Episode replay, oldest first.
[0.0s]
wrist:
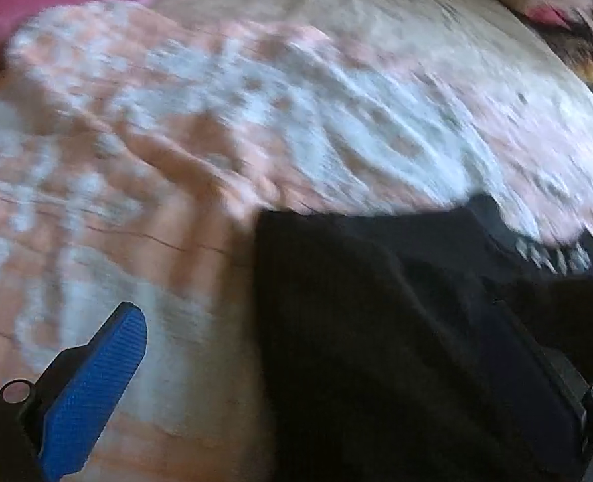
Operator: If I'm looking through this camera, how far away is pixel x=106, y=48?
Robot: 32.4 cm
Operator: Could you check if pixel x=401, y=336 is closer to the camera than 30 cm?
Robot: yes
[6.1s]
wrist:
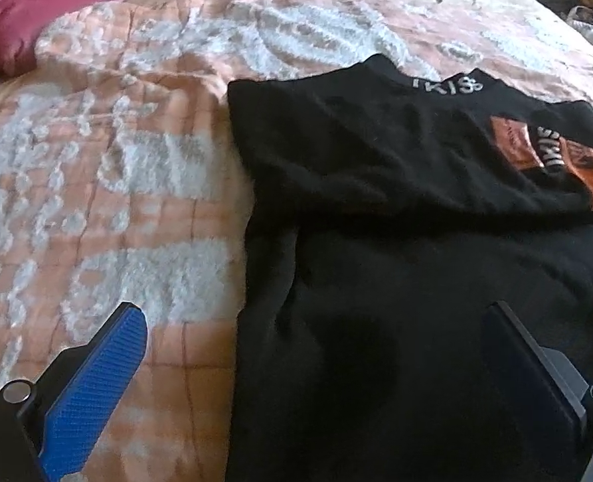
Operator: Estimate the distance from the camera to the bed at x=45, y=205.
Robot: 26.7 cm
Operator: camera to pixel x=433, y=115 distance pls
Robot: 33.1 cm
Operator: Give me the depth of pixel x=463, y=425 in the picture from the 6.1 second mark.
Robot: 17.8 cm
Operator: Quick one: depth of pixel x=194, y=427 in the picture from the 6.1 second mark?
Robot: 18.0 cm
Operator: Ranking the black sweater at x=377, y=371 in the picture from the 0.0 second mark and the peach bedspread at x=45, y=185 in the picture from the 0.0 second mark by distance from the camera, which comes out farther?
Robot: the peach bedspread
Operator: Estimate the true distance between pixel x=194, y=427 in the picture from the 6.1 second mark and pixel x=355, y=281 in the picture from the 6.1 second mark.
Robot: 11.5 cm
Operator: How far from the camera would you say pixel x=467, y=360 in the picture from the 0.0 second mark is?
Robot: 17.4 cm
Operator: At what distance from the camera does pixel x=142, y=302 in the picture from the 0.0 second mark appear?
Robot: 18.0 cm
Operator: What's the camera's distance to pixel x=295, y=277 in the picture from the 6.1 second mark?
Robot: 22.5 cm
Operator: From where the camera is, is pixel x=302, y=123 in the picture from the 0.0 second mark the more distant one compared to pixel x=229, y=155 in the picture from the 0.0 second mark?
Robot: yes
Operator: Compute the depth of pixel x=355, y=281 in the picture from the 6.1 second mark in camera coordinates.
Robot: 22.3 cm
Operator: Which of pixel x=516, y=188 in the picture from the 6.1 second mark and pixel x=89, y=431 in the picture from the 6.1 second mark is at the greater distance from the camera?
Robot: pixel x=516, y=188 in the picture from the 6.1 second mark
